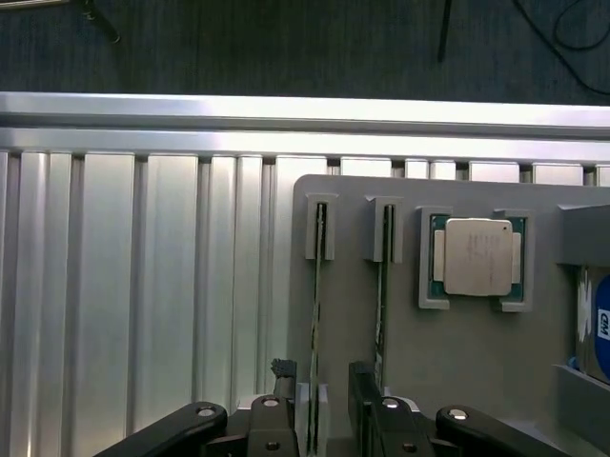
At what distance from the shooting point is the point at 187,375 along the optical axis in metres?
0.227

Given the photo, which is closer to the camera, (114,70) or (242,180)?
(242,180)

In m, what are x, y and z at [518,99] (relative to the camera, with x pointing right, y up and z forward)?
(0.628, 0.392, 1.091)

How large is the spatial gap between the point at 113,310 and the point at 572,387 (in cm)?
27.1

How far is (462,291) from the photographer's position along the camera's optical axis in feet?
0.682

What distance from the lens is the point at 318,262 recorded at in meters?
0.198

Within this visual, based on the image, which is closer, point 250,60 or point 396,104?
point 396,104

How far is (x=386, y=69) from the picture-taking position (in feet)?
3.561

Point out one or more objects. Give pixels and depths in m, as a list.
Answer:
- gray holder [410, 381]: 0.219 m
- ram [316, 314]: 0.202 m
- processor [477, 255]: 0.208 m
- blue-labelled hard drive [595, 329]: 0.201 m
- ribbed metal table [144, 305]: 0.229 m

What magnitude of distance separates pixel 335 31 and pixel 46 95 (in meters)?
1.025

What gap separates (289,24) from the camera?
42.76 inches

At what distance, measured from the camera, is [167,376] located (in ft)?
0.745

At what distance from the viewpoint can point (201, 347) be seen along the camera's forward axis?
0.749ft

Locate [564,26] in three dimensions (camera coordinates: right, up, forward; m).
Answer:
(0.776, 0.617, 1.106)

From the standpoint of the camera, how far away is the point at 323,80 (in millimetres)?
1080

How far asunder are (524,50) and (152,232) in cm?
126.7

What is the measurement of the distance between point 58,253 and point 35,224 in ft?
0.077

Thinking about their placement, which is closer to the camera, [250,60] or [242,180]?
[242,180]
